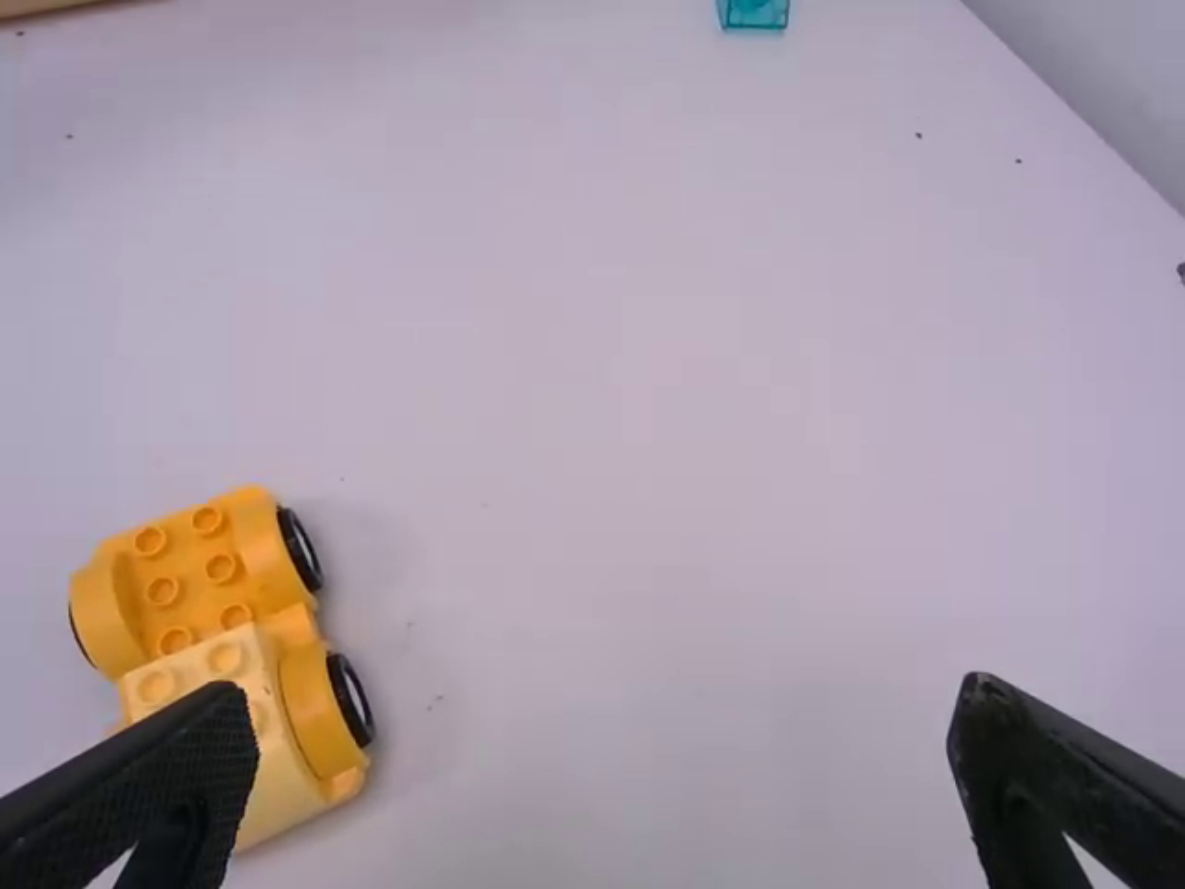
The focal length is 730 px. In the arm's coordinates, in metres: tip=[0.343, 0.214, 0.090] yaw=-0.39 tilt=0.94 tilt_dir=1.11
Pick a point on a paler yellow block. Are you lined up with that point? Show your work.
Paler yellow block: pixel (280, 760)
Going straight down, the gripper lands at: (564, 783)
Error right in the picture ≈ -0.068 m
Error up in the picture ≈ 0.002 m
Picture right, in the arm's axes = (cos(yaw), sin(yaw)) = (cos(-0.39), sin(-0.39)) = (0.925, -0.380)
Picture up, in the arm's axes = (-sin(yaw), cos(yaw)) = (0.380, 0.925)
Move = error right × picture right + error up × picture up = -0.068 × (0.925, -0.380) + 0.002 × (0.380, 0.925) = (-0.062, 0.028) m
Goal = tip + move = (0.343, 0.214) + (-0.062, 0.028) = (0.281, 0.242) m
Distance to move = √((-0.062)² + 0.028²) = 0.068 m
Lined up (within 0.02 m)? 0.068 ≥ 0.02, so no
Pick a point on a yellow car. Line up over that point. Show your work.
Yellow car: pixel (195, 576)
Going straight down, the gripper lands at: (564, 783)
Error right in the picture ≈ -0.105 m
Error up in the picture ≈ 0.051 m
Picture right, in the arm's axes = (cos(yaw), sin(yaw)) = (cos(-0.39), sin(-0.39)) = (0.925, -0.380)
Picture up, in the arm's axes = (-sin(yaw), cos(yaw)) = (0.380, 0.925)
Move = error right × picture right + error up × picture up = -0.105 × (0.925, -0.380) + 0.051 × (0.380, 0.925) = (-0.078, 0.087) m
Goal = tip + move = (0.343, 0.214) + (-0.078, 0.087) = (0.265, 0.301) m
Distance to move = √((-0.078)² + 0.087²) = 0.117 m
Lined up already (within 0.02 m)? 0.117 ≥ 0.02, so no
